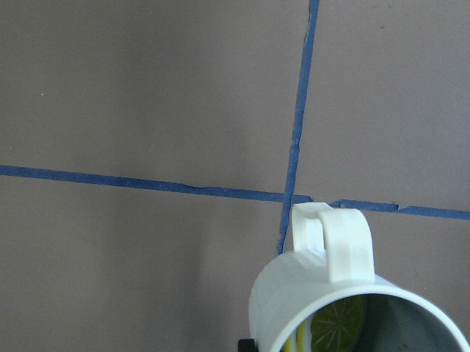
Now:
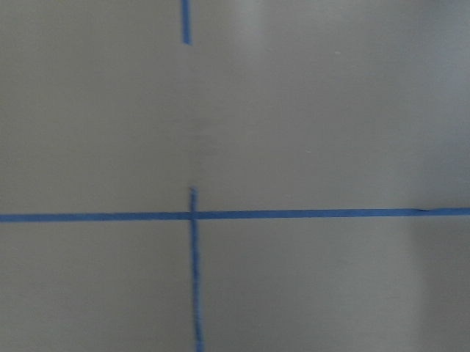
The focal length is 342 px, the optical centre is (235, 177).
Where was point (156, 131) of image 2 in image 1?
out of view
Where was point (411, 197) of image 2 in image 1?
[177, 169]
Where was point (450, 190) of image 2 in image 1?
[229, 165]
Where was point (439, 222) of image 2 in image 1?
[211, 204]
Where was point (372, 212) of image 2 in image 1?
[124, 181]
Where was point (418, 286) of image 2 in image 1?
[179, 278]
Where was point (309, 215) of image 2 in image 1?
[40, 177]
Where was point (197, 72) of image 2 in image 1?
out of view
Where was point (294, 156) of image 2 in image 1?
[21, 97]
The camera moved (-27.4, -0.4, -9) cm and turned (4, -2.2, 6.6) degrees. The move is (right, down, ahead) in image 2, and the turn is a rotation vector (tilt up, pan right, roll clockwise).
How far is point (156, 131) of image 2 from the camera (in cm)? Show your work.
Same point in image 1: out of view, so can't triangulate
Depth by eye ≈ 41.8 cm
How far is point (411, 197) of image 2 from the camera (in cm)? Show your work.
Same point in image 1: (177, 169)
Lens distortion: small
Without the rotation = (177, 169) rotated by (-4, 2.2, -6.6) degrees = (191, 199)
Shift in x = 191 - 411 = -220 px
Pixels from centre = 191 - 235 = -44 px
Depth = (focal length · move right - pixels from centre · move ahead) / shift = (342 · (-27.4) - (-44) · (-9)) / (-220) = (-9370.8 - 396) / (-220) = -9766.8 / (-220) = 44.4 cm
